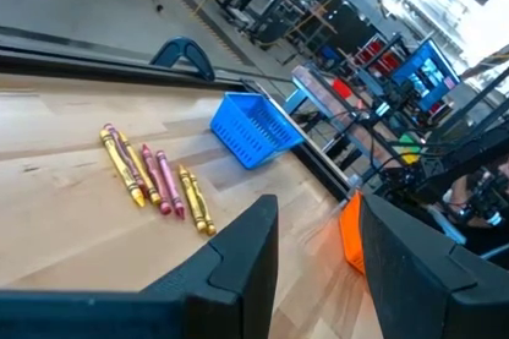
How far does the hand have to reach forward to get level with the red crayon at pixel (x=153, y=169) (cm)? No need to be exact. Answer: 27 cm
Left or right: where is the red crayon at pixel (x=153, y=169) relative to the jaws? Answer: Left
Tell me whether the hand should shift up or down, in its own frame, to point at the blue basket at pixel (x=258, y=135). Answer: Down
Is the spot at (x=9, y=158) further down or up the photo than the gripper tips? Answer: Up
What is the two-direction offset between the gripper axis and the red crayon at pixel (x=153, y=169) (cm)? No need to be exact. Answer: 15 cm left, then 10 cm down
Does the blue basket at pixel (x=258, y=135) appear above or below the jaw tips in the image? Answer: Above
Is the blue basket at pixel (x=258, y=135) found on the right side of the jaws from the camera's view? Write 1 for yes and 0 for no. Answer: 0
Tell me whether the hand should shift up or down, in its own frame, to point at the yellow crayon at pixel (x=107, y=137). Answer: Down
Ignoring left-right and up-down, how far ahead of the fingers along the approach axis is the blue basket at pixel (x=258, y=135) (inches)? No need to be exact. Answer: 17 in
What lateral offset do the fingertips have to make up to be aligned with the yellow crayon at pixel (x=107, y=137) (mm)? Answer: 184 mm left
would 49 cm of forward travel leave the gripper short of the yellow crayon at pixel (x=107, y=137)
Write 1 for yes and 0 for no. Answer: 0
